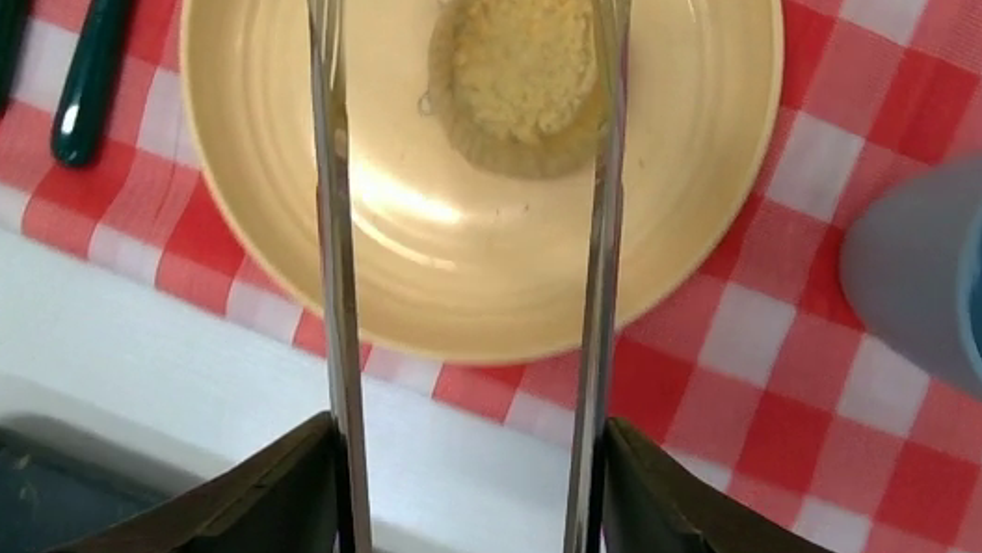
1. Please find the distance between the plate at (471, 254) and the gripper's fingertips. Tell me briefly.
It's 13.0 centimeters.
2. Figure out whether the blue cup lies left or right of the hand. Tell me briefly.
Right, as far as I can tell.
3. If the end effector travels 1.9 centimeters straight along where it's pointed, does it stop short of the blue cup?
yes
